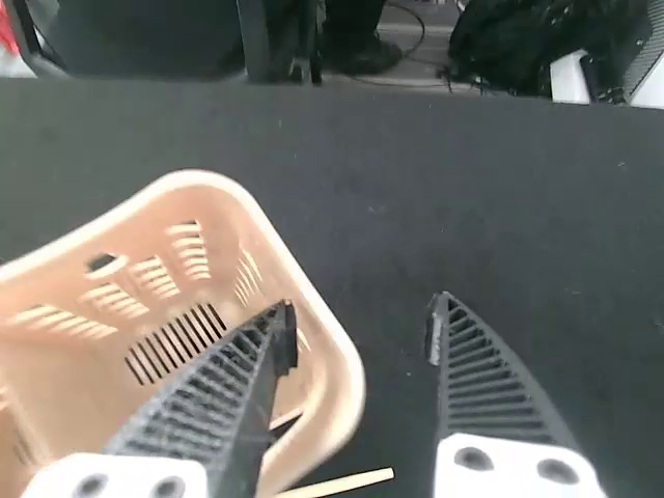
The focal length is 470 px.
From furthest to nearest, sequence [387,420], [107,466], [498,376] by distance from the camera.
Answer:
[387,420] → [498,376] → [107,466]

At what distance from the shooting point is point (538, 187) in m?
0.299

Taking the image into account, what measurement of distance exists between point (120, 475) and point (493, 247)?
249 millimetres

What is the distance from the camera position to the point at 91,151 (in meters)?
0.338

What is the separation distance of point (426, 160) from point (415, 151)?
10 mm

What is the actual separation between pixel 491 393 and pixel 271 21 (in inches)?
21.32

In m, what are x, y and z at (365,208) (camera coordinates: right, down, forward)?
(0.025, -0.022, 0.302)

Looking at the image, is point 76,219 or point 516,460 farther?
point 76,219

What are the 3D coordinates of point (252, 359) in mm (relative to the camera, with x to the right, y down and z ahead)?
(-17, 27, 108)

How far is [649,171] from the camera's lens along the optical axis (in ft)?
0.977

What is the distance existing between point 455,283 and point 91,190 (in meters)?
0.247

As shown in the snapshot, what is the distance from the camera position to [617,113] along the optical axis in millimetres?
320

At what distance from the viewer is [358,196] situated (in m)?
0.306

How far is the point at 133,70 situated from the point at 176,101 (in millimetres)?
306

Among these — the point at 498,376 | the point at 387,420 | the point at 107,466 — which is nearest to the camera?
the point at 107,466

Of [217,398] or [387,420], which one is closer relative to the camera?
[217,398]

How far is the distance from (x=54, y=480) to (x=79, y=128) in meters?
0.334

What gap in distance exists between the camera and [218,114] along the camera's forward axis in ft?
1.137

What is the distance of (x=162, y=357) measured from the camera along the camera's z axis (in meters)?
0.235

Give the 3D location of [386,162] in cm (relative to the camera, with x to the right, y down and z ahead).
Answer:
(4.0, -5.4, 31.6)

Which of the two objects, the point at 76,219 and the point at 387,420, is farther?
the point at 76,219

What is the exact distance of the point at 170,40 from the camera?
0.568 metres

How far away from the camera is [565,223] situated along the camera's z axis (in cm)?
28.6
